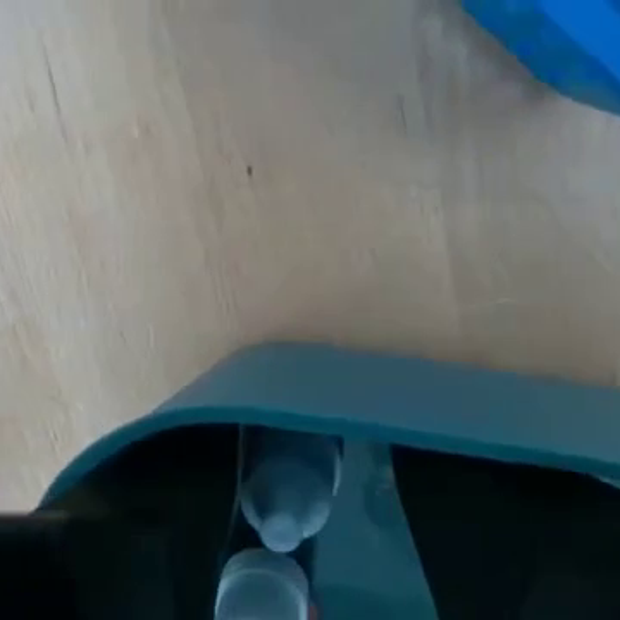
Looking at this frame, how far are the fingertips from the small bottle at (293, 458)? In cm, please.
about 1.3 cm
